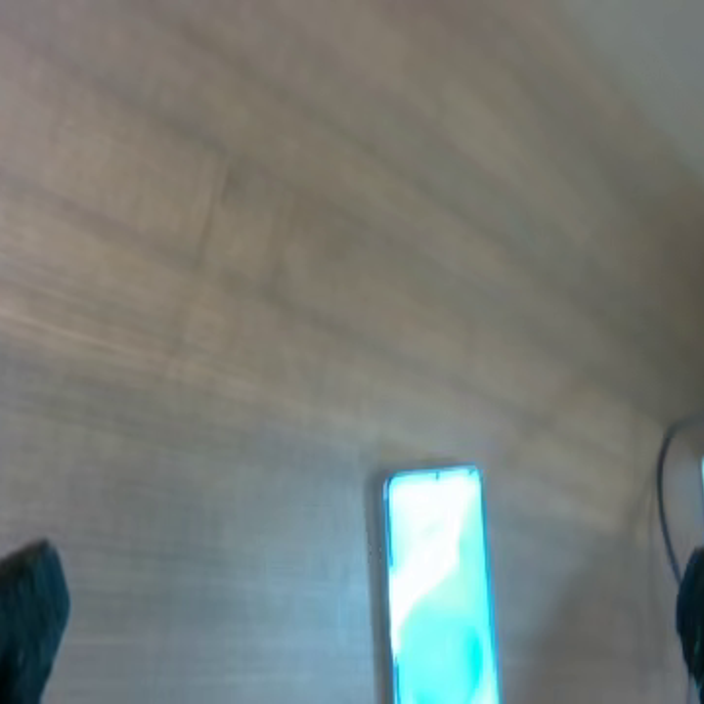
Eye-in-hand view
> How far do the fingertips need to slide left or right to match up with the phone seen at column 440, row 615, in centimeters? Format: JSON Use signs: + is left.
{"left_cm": -2.9}
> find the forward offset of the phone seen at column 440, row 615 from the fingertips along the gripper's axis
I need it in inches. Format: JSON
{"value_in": 6.0}
